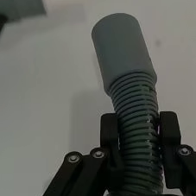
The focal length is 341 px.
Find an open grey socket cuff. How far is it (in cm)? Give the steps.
Pixel: (122, 46)
Opposite edges: (97, 59), (146, 44)
Size in pixels = √((146 - 97)² + (59 - 44)²) = 51 px
True size ≈ 2.8 cm
Depth = focal length × true size / size in pixels = 341 × 2.8 / 51 = 18.7 cm
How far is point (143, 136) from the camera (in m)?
0.164
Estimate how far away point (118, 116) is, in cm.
17.2
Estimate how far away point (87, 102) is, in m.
0.220
